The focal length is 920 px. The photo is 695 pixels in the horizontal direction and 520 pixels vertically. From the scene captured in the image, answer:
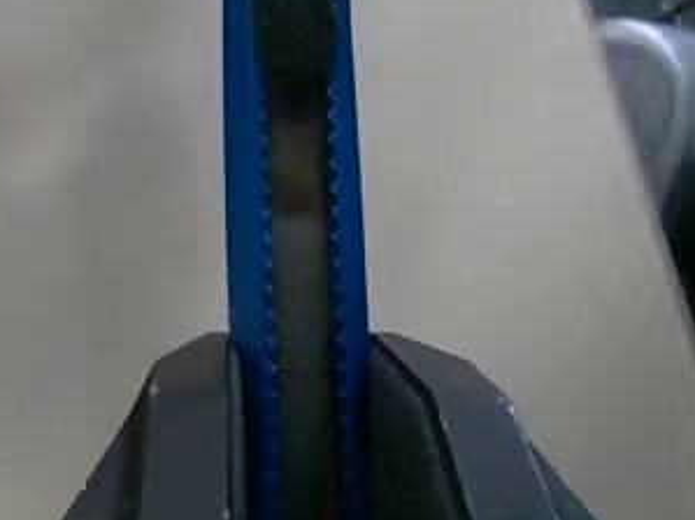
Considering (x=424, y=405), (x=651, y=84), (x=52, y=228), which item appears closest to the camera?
(x=424, y=405)

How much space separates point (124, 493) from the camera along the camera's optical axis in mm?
67

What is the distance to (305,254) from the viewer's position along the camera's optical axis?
0.306 ft

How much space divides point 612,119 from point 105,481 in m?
0.126

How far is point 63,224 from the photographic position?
0.138 metres

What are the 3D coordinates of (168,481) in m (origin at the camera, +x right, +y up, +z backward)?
(-0.013, -0.017, -0.067)

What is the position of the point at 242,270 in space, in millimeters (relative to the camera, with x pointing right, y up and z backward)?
(-11, -1, -92)

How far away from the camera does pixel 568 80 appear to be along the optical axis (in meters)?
0.171

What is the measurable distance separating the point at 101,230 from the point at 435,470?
0.083 meters

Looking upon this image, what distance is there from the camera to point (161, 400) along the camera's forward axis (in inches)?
3.00

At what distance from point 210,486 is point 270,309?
1.05 inches

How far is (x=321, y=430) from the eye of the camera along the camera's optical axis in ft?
0.289

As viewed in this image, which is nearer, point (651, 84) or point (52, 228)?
point (52, 228)

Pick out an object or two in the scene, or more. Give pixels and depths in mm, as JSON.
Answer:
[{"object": "blue cutter", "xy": [296, 212], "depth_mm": 94}]

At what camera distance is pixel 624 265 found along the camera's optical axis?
0.506ft

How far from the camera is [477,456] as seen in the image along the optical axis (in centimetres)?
7.1

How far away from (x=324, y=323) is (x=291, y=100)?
0.079 feet
